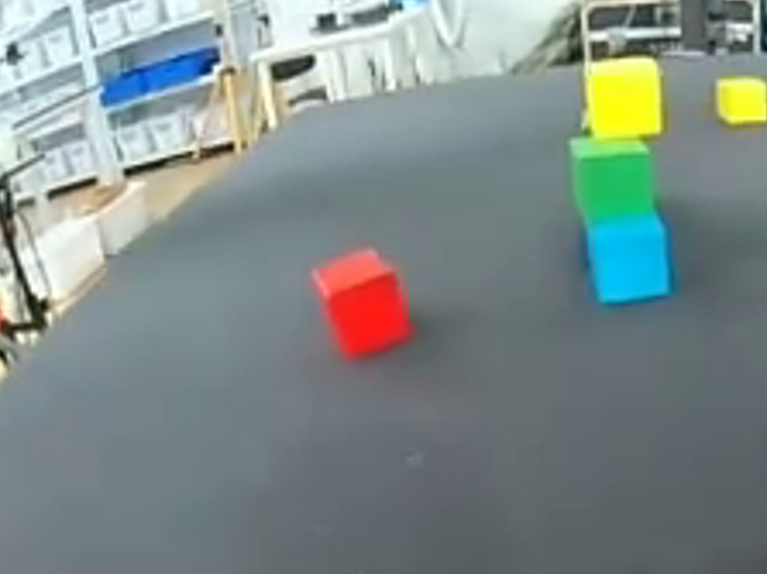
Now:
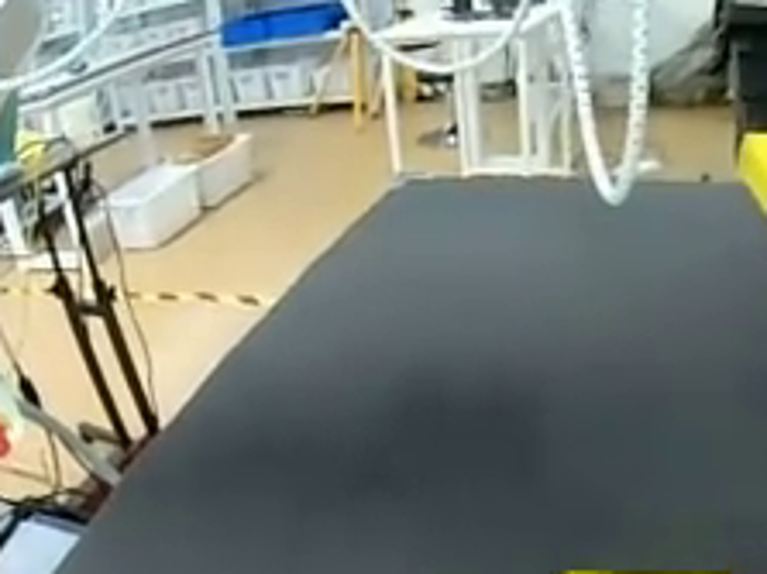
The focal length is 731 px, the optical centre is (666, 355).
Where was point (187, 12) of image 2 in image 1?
[66, 77]
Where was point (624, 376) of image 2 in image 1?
[474, 147]
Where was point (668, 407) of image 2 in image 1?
[505, 152]
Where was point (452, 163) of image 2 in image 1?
hidden
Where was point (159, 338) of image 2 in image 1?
hidden
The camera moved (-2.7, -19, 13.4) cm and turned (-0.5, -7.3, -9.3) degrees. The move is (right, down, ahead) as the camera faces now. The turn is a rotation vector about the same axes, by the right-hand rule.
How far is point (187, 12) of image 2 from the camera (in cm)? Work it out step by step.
Same point in image 1: (66, 77)
Lens distortion: too large to triangulate
Estimated depth ≈ 358.8 cm
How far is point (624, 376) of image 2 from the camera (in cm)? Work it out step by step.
Same point in image 1: (474, 147)
Lens distortion: too large to triangulate
Estimated depth ≈ 40.0 cm
